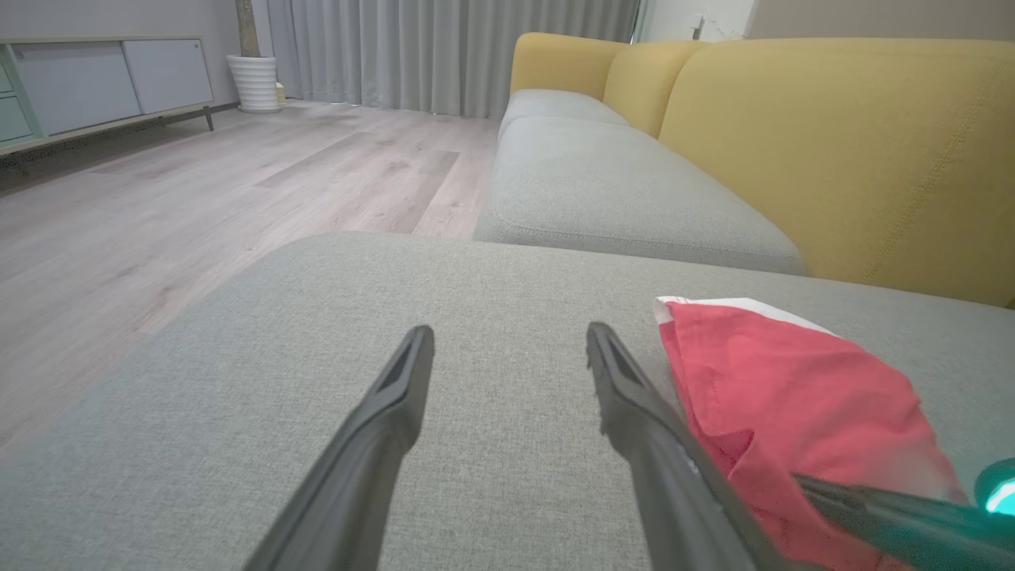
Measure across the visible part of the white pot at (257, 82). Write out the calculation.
Actual size ≈ 26.9 cm
Opposite edges: (236, 85), (275, 81)
Apparent size = √((275 - 236)² + (85 - 81)²) = 39 px
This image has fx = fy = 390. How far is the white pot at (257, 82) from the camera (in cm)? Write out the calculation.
Depth = focal length × actual size / apparent size = 390 × 26.9 / 39 = 269.0 cm
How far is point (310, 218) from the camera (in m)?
1.349
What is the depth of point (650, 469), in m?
0.069
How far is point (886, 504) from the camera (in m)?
0.155
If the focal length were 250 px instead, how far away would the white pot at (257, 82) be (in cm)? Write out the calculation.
Depth = focal length × actual size / apparent size = 250 × 26.9 / 39 = 172.4 cm
